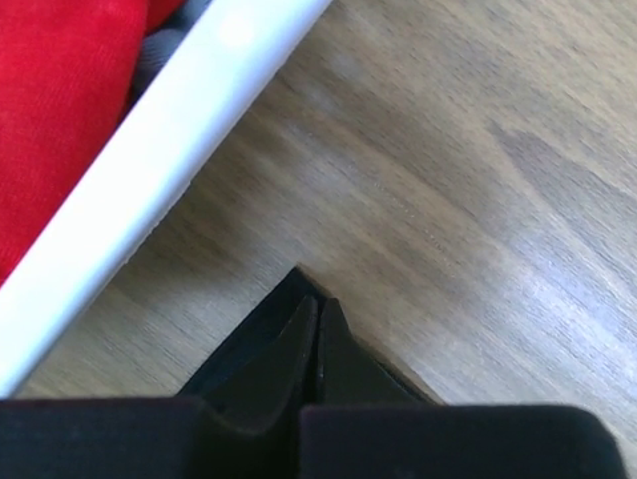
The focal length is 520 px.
Seen from the camera, point (383, 204) lies at a depth of fifteen centimetres.
From point (327, 117) to point (520, 288) it is seven centimetres.
The distance between the lens and point (327, 117) is fourteen centimetres.
